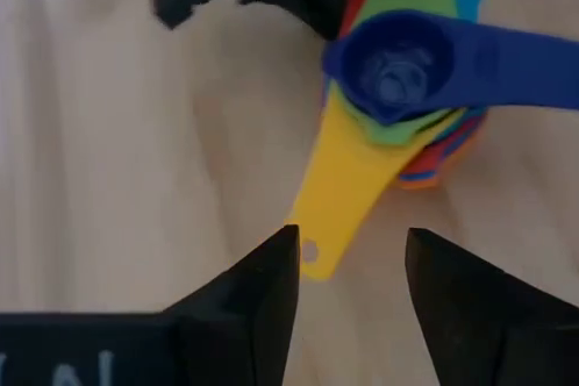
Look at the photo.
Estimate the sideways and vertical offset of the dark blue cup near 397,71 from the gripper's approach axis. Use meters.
0.021 m right; 0.044 m up
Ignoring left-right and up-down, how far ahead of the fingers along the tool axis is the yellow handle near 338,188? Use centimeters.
5.4 cm
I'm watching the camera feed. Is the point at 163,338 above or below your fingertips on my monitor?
below
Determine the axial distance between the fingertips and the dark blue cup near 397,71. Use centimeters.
7.1 cm
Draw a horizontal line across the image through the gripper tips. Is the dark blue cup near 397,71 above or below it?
above
